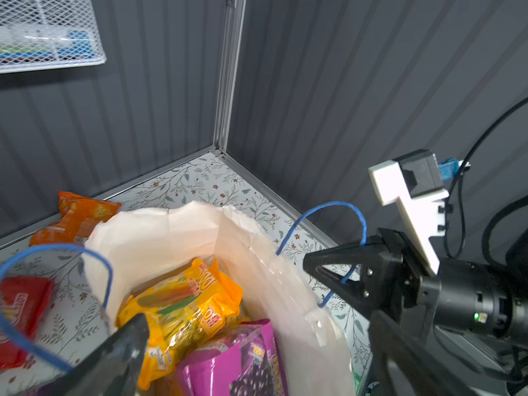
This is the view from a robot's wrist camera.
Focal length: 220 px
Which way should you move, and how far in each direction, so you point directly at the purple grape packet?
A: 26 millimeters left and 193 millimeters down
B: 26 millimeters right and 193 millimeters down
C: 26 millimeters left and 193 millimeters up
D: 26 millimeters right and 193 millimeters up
A
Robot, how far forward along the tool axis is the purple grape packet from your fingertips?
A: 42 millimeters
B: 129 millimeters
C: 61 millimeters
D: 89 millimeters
D
